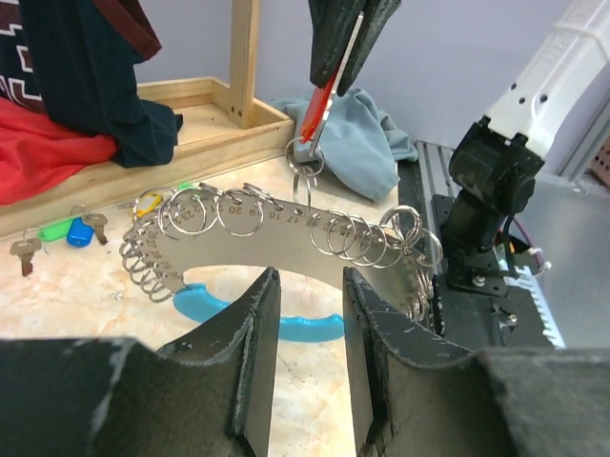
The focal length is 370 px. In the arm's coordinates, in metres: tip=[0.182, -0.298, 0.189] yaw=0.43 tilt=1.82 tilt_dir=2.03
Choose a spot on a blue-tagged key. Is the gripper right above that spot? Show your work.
Blue-tagged key: at (79, 235)
Going straight down, the gripper lands: below the image
Offset right in the image ≈ -0.226 m
Offset up in the image ≈ 0.193 m
Image right, in the arm's axes = (cos(yaw), sin(yaw)) = (cos(0.43), sin(0.43)) = (0.909, 0.417)
Image up, in the arm's axes = (-sin(yaw), cos(yaw)) = (-0.417, 0.909)
Move = offset right · image right + offset up · image up = -0.226 · (0.909, 0.417) + 0.193 · (-0.417, 0.909) = (-0.286, 0.081) m
New position = tip + move = (0.182, -0.298) + (-0.286, 0.081) = (-0.104, -0.217) m
Length of the move = √((-0.286)² + 0.081²) = 0.297 m
Lined up (within 0.02 m)? 0.297 ≥ 0.02, so no
